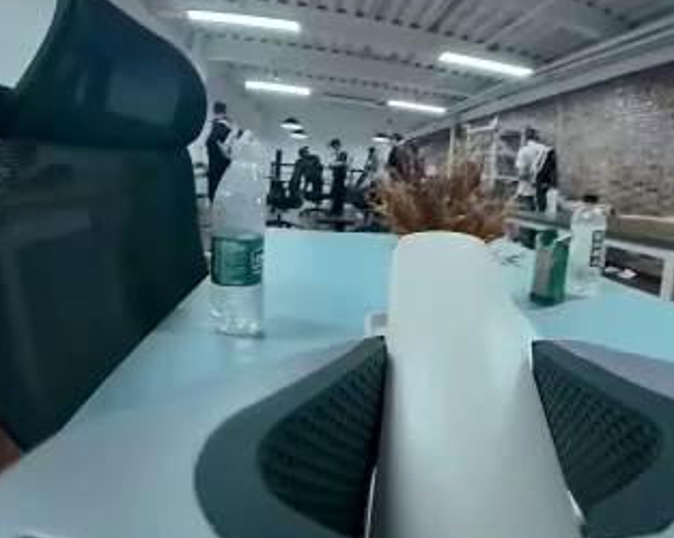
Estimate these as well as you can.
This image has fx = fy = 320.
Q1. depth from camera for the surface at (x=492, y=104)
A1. 397 centimetres

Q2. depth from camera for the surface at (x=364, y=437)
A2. 10 centimetres

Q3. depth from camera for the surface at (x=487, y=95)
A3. 383 centimetres

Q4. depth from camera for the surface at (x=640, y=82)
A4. 200 centimetres

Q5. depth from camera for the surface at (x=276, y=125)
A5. 464 centimetres

